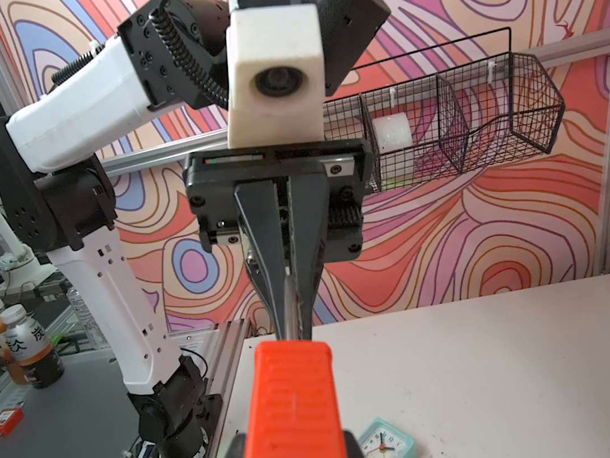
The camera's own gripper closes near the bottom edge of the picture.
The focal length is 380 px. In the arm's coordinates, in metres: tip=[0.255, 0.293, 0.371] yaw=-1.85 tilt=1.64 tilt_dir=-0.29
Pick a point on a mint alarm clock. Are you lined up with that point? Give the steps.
Mint alarm clock: pixel (389, 450)
Spot straight below the gripper: (283, 452)
Error right in the picture ~ 0.066 m
Error up in the picture ~ 0.261 m
Picture right, in the arm's axes = (cos(yaw), sin(yaw)) = (cos(-1.85), sin(-1.85)) = (-0.276, -0.961)
Picture up, in the arm's axes = (-sin(yaw), cos(yaw)) = (0.961, -0.276)
Move = error right * picture right + error up * picture up = 0.066 * (-0.276, -0.961) + 0.261 * (0.961, -0.276) = (0.233, -0.135) m
Target = tip + move = (0.255, 0.293) + (0.233, -0.135) = (0.488, 0.158) m
Distance to move = sqrt(0.233**2 + (-0.135)**2) = 0.269 m
Lined up (within 0.02 m)? 0.269 >= 0.02, so no
